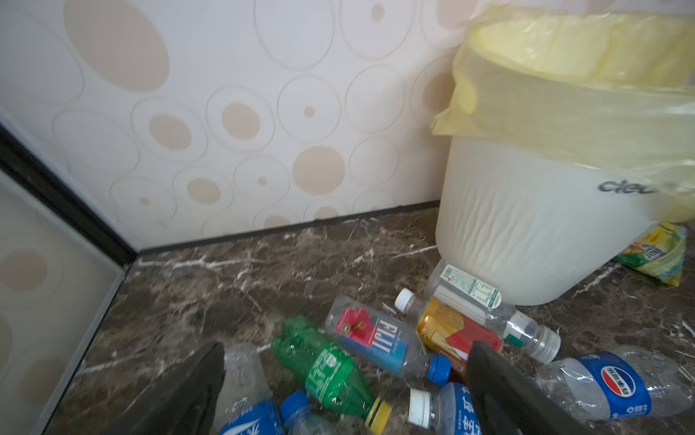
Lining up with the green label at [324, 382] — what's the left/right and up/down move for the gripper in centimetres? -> left 2.1; down 19.3
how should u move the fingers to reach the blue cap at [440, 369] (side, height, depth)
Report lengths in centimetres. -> right 11.6; down 19.2; forward 11.9
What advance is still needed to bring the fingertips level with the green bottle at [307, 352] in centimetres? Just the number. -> 13.7
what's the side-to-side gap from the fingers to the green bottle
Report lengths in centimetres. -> left 4.3
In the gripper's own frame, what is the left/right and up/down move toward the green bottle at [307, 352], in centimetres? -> left 4.3; down 18.5
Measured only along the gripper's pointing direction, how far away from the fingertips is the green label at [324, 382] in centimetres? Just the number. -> 10.7
